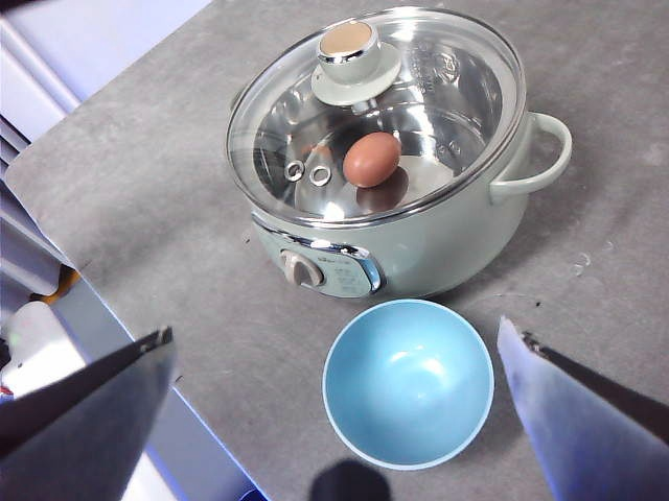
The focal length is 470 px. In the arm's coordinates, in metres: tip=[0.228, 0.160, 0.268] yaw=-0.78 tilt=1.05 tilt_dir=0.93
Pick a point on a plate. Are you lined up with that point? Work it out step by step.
Plate: pixel (408, 381)
Where the gripper would land, going straight down: below the image
Offset right in the image ≈ -0.002 m
Offset up in the image ≈ 0.084 m
Image right, in the arm's axes = (cos(yaw), sin(yaw)) = (cos(-0.78), sin(-0.78)) = (0.711, -0.703)
Image up, in the arm's axes = (-sin(yaw), cos(yaw)) = (0.703, 0.711)
Move = offset right * image right + offset up * image up = -0.002 * (0.711, -0.703) + 0.084 * (0.703, 0.711) = (0.058, 0.061) m
Goal = tip + move = (0.228, 0.160) + (0.058, 0.061) = (0.286, 0.221) m
Distance to move = sqrt(0.058^2 + 0.061^2) = 0.084 m
Lined up (within 0.02 m)? 0.084 >= 0.02, so no
